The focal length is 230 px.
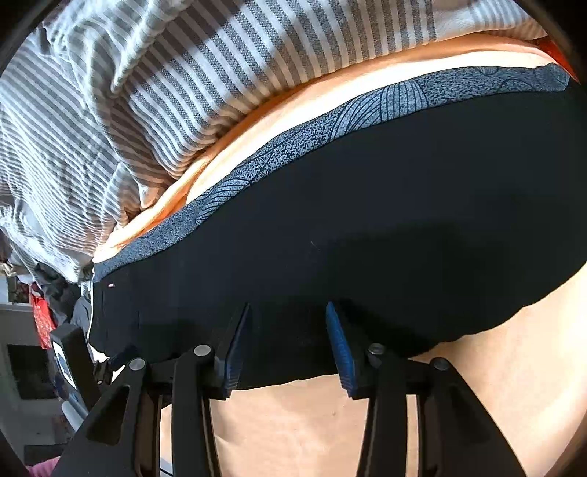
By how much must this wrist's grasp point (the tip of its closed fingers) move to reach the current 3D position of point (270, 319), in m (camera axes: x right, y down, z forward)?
(-0.010, 0.008, 0.008)

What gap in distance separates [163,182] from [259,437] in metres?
0.241

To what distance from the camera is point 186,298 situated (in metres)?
0.179

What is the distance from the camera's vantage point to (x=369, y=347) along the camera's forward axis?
0.251ft

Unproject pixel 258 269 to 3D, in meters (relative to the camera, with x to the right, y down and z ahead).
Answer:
(-0.018, 0.014, 0.148)

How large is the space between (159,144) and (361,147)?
16.0 centimetres

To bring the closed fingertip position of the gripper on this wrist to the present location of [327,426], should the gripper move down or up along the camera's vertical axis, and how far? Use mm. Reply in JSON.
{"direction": "down", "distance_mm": 73}

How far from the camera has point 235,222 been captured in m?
0.161

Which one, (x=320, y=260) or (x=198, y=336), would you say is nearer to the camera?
(x=320, y=260)

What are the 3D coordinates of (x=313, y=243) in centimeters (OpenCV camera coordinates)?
(1.6, -0.3, 13.1)

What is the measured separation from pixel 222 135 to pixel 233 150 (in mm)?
20

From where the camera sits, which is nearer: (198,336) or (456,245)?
(456,245)

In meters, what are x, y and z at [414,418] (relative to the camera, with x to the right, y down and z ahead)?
(0.073, 0.097, 0.085)

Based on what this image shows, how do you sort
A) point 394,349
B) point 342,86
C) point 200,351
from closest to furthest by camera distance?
point 200,351 < point 394,349 < point 342,86

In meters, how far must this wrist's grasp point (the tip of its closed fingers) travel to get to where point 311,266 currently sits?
0.030

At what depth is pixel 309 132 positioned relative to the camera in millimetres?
137

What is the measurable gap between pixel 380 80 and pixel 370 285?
0.477 feet

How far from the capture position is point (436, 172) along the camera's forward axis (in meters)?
0.103

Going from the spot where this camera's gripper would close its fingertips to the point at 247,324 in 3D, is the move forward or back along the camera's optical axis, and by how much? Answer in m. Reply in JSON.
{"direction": "back", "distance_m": 0.026}

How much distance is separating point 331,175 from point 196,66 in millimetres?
121

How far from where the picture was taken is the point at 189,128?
0.147m

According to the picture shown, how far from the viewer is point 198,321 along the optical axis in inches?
6.63

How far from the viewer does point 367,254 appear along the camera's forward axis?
4.58 inches

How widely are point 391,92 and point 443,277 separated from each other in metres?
0.123

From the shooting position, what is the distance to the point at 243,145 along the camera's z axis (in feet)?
0.535

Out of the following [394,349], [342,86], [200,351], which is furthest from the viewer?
[342,86]
